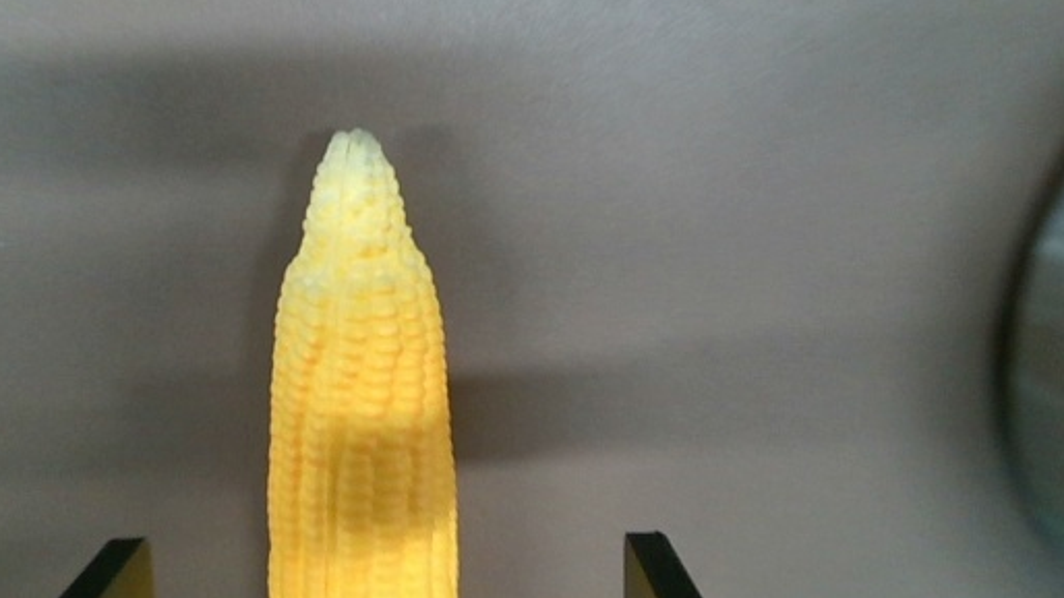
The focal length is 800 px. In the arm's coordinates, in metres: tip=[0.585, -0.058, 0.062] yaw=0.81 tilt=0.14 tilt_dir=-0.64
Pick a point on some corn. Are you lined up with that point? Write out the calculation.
Corn: pixel (363, 481)
Going straight down, the gripper lands at: (394, 501)
Error right in the image: about -0.007 m
Error up in the image: about 0.006 m
Image right, in the arm's axes = (cos(yaw), sin(yaw)) = (cos(0.81), sin(0.81)) = (0.689, 0.724)
Image up, in the arm's axes = (-sin(yaw), cos(yaw)) = (-0.724, 0.689)
Move = error right * image right + error up * image up = -0.007 * (0.689, 0.724) + 0.006 * (-0.724, 0.689) = (-0.009, -0.001) m
Target = tip + move = (0.585, -0.058) + (-0.009, -0.001) = (0.576, -0.059) m
Distance to move = sqrt((-0.009)^2 + (-0.001)^2) = 0.009 m
Lined up (within 0.02 m)? 0.009 < 0.02, so yes
